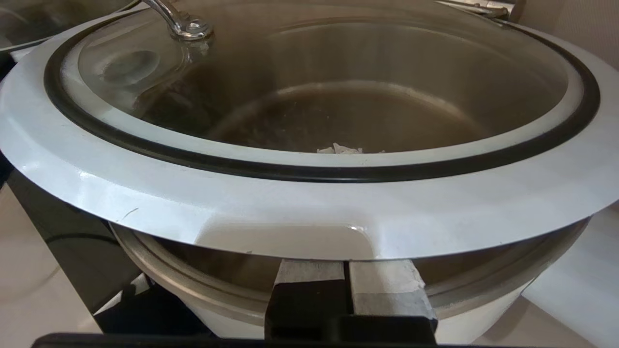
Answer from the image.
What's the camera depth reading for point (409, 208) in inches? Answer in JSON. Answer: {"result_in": 3.5}
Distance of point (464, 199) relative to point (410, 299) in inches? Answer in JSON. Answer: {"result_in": 1.4}
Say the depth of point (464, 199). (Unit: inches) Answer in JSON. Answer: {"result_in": 3.6}
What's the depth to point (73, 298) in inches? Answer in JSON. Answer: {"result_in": 10.5}
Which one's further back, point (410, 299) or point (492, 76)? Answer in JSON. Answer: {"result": "point (492, 76)"}
